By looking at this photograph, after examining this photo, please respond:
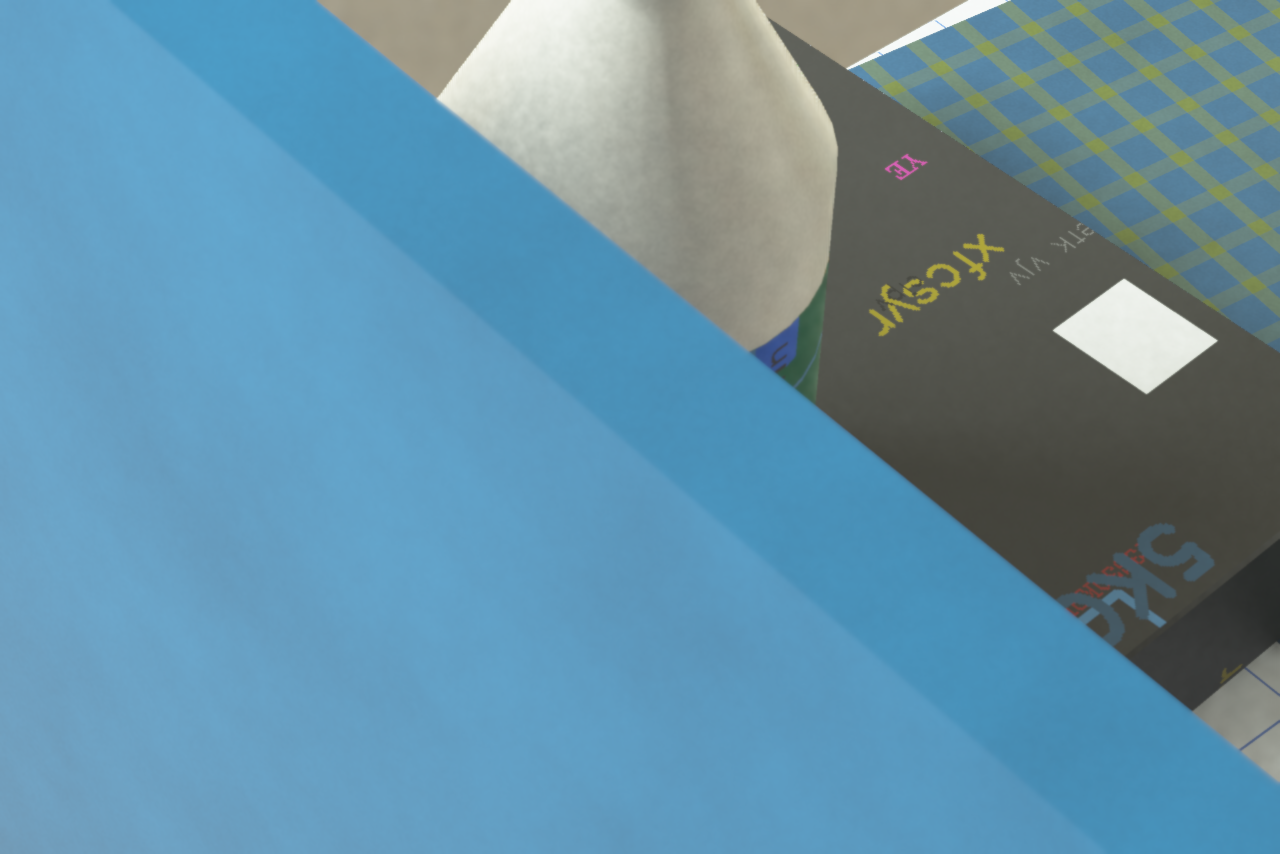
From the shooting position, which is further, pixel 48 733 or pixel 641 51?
pixel 48 733

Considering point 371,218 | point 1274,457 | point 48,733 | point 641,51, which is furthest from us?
point 1274,457

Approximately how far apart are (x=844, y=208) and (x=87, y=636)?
224 mm

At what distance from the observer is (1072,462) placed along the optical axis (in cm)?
68.1

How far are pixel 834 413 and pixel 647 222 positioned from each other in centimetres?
13.2

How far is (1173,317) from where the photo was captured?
710mm

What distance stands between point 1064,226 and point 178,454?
27.7 cm

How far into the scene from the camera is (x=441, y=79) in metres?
1.261

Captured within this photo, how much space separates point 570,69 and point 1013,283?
0.179m

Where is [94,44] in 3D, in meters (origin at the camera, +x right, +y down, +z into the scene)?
(-0.069, -0.048, 0.457)

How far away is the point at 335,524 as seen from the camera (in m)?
0.468

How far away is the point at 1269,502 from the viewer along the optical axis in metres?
0.676

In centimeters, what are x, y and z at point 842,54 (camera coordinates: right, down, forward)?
(8.0, -14.7, 142.4)

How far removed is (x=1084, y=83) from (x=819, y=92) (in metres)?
0.089

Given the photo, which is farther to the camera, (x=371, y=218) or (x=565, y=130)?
(x=565, y=130)

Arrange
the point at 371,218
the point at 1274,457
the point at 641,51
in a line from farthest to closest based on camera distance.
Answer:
the point at 1274,457, the point at 641,51, the point at 371,218

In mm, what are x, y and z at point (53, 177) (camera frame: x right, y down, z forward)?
(-79, -34, 487)

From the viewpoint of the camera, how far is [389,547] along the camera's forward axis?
18.06 inches

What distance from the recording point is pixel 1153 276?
71.8cm

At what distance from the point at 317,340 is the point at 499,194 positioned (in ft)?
0.118

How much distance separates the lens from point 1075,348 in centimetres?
70.3

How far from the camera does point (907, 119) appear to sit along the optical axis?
0.749m
